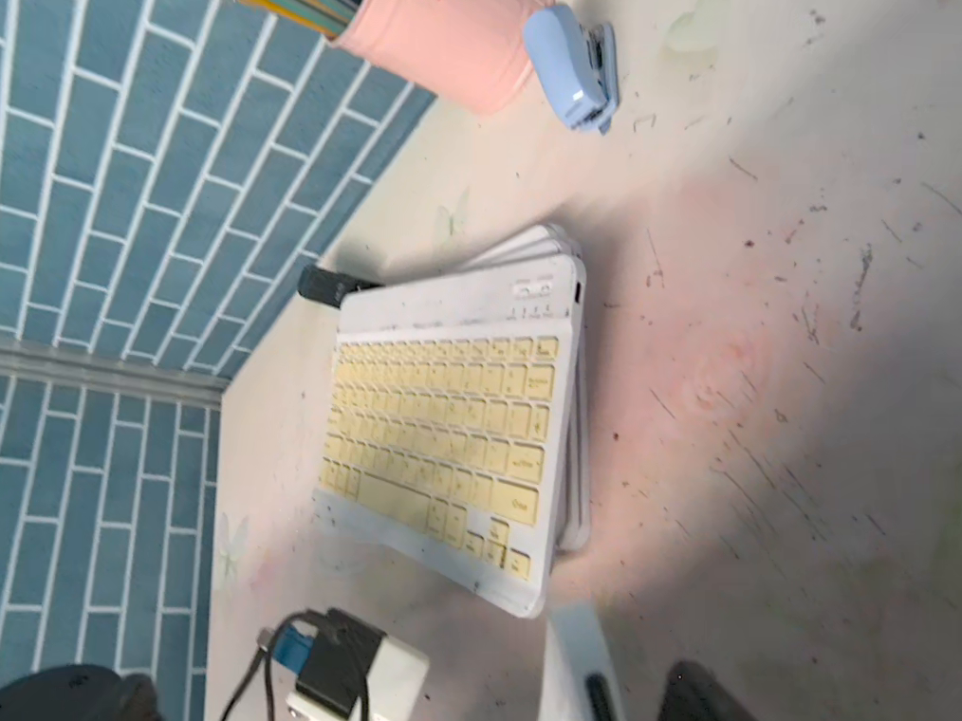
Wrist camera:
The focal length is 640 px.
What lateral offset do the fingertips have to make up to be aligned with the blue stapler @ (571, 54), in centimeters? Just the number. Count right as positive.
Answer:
8.7
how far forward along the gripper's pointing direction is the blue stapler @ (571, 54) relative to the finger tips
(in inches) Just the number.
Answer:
11.1
